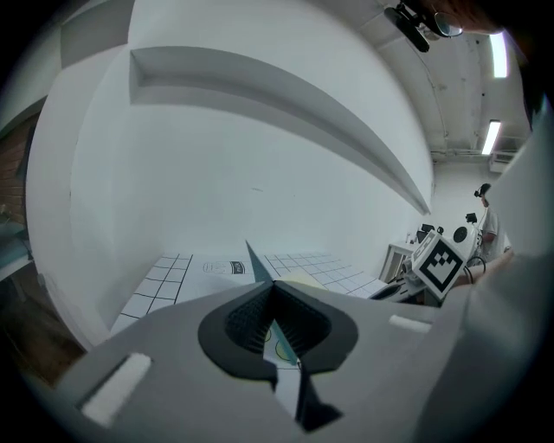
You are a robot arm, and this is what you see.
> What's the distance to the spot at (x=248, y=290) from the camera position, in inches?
3.3 inches
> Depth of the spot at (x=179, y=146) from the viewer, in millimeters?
362 millimeters
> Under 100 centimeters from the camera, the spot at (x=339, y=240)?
yes
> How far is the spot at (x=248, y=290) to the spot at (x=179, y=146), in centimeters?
52.2 centimeters
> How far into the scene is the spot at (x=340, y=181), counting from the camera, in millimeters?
681 millimeters
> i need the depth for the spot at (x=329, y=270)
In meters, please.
0.504 meters
